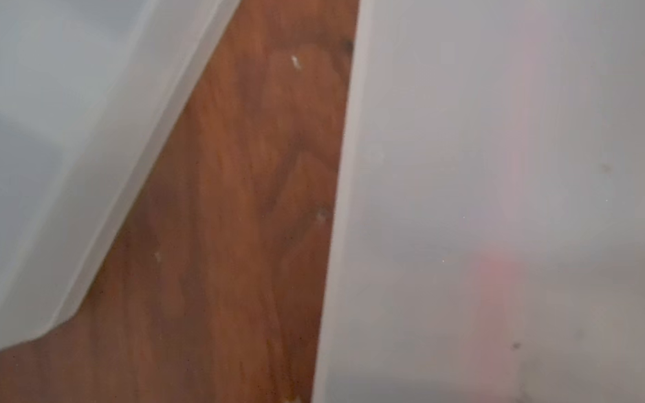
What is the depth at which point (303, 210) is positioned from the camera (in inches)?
4.49

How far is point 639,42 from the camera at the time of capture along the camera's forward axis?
0.082m

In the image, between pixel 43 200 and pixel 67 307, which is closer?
pixel 43 200

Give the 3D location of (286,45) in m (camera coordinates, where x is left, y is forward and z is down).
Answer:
(0.007, 0.112, -0.034)

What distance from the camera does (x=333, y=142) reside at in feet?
0.365

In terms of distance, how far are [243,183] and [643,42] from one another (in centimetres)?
9.2

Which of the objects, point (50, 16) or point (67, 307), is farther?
point (67, 307)

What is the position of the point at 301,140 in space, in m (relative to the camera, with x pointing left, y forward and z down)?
(0.004, 0.113, -0.013)

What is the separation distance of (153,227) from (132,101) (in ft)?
0.102

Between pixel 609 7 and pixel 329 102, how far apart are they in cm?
6.4

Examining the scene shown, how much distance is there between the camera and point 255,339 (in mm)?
118

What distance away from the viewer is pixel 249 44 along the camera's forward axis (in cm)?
11.3

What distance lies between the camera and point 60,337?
0.125 metres

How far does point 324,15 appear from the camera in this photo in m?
0.109

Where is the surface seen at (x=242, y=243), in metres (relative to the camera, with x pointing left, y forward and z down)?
(0.017, 0.117, 0.010)

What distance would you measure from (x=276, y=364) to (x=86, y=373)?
0.044 metres

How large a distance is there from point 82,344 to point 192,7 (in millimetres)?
78

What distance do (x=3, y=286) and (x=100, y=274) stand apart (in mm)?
25

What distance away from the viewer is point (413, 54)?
8.9 centimetres

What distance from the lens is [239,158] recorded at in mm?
116
